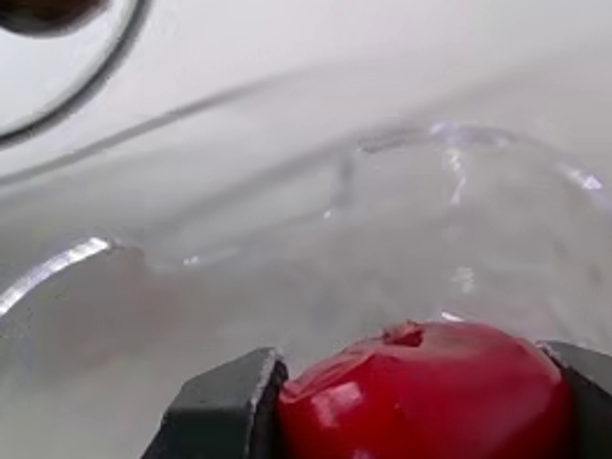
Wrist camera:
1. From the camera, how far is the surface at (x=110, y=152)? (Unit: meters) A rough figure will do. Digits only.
0.34
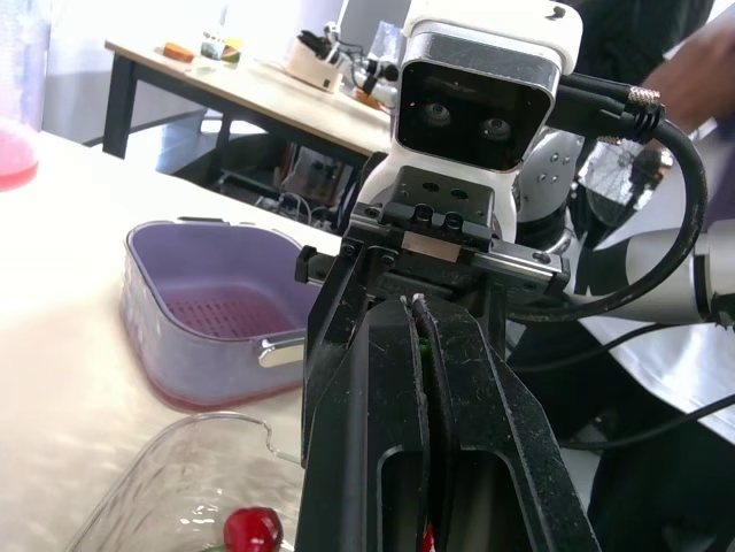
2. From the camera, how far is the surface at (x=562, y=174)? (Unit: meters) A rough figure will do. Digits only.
0.26
